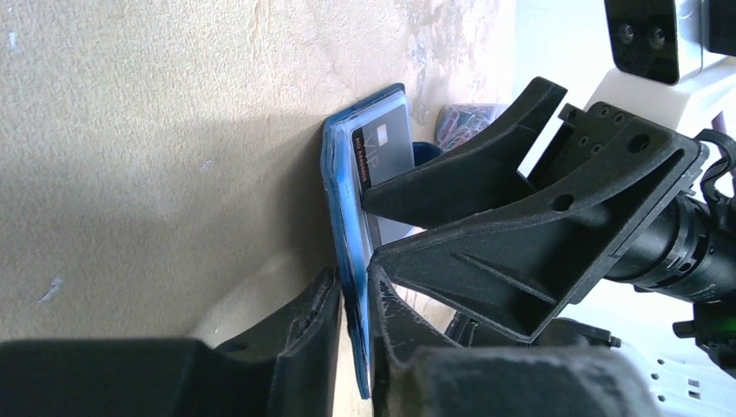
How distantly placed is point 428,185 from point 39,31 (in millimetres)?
161

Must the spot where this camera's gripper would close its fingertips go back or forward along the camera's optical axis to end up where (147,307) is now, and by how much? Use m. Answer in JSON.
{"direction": "back", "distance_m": 0.032}

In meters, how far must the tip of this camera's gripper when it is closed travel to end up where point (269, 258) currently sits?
0.039

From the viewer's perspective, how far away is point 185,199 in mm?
123

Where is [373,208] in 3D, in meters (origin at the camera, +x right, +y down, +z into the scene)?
(0.000, -0.002, 0.203)

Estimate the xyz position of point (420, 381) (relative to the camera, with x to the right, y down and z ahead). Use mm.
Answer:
(4, 15, 32)

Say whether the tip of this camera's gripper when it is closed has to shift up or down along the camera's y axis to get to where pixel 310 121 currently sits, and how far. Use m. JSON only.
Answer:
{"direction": "up", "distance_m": 0.067}

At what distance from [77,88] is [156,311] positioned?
68 mm

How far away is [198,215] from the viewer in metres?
0.128

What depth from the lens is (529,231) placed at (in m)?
0.153

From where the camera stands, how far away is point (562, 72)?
542 millimetres

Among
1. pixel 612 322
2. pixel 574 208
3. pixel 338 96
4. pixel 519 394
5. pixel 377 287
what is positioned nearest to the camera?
pixel 519 394

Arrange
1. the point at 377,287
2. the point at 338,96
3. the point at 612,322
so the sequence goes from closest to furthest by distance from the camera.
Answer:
the point at 377,287, the point at 338,96, the point at 612,322

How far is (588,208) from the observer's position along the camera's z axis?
140mm

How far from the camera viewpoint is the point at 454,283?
164 millimetres

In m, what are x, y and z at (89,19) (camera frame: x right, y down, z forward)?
(-0.072, -0.049, 0.094)

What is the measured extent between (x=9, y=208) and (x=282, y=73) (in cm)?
10.0

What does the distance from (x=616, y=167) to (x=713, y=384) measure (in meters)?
0.348

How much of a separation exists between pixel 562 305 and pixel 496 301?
2.7cm

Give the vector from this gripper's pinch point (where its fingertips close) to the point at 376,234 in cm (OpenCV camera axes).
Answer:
(0.9, -1.2, 5.9)

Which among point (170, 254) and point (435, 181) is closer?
point (170, 254)

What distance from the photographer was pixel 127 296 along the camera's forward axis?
0.110 metres

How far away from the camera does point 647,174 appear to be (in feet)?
0.438

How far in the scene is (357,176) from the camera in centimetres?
19.8

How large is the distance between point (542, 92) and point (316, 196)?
0.417 feet

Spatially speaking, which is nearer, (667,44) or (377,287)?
(377,287)

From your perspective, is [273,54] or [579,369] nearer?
[579,369]
